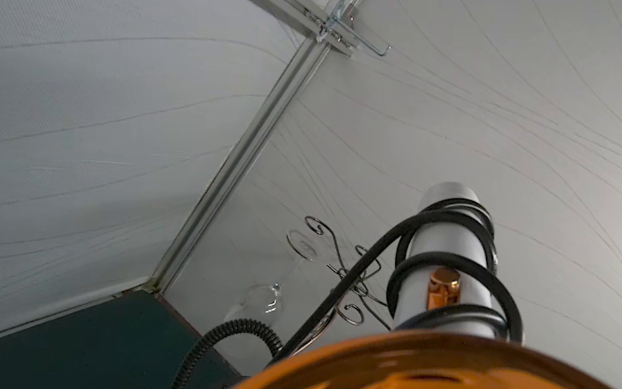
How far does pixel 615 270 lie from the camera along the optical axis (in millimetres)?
682

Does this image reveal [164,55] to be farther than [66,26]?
Yes

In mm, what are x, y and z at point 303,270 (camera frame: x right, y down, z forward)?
(-8, 137, 904)

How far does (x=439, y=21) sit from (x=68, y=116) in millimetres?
545

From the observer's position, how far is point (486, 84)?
29.79 inches

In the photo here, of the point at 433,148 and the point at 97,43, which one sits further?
the point at 433,148

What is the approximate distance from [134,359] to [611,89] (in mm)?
861

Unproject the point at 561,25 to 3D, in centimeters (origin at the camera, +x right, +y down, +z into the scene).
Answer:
(40.2, -25.7, 70.4)

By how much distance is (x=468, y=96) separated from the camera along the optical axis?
0.769 metres

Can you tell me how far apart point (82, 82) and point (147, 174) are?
214 millimetres

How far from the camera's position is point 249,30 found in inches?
28.27

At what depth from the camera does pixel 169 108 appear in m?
0.703

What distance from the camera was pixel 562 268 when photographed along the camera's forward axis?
716mm

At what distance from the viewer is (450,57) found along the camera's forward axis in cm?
77.9

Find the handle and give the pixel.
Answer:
(448, 243)

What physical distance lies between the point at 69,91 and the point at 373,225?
47.6cm

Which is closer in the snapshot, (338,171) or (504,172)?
(504,172)

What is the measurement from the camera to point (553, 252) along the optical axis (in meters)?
0.722
